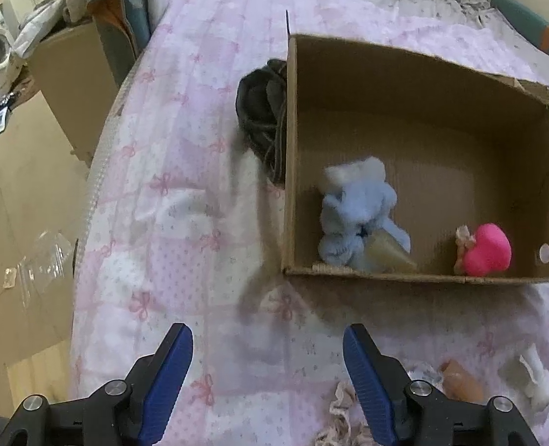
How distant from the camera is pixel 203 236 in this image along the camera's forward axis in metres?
0.276

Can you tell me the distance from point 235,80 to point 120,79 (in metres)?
0.242

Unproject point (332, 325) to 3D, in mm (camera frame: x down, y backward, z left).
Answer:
(83, -232, -47)

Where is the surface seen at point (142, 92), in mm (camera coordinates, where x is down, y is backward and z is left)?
(-190, -374, 186)

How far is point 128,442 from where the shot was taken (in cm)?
5.4

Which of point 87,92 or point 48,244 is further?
point 48,244

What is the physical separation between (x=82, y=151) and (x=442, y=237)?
3.627 ft

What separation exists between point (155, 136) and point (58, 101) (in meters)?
0.698

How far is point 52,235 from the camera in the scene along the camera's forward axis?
865 millimetres

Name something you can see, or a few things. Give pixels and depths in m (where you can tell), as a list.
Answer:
- pink bow-print quilt (182, 219): 0.283 m
- dark garment (257, 111): 0.334 m
- beige scrunchie (340, 445): 0.159 m
- white scrap (534, 373)

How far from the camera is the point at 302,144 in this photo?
29.9cm

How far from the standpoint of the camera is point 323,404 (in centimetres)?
19.8

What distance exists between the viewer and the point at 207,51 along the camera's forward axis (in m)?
0.438

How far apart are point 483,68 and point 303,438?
0.814 metres

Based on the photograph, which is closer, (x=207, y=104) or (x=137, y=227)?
(x=137, y=227)

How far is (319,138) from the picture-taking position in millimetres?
300

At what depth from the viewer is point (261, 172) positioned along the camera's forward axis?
12.86 inches

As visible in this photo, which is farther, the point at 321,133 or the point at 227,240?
the point at 321,133
